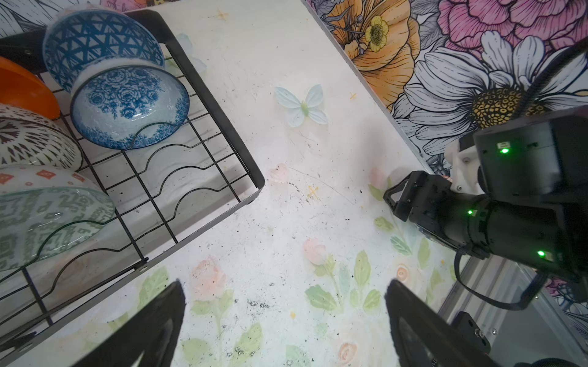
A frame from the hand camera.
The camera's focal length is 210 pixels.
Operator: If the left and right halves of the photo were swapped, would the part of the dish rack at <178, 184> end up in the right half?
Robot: Yes.
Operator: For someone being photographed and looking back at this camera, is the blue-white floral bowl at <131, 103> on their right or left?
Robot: Right.
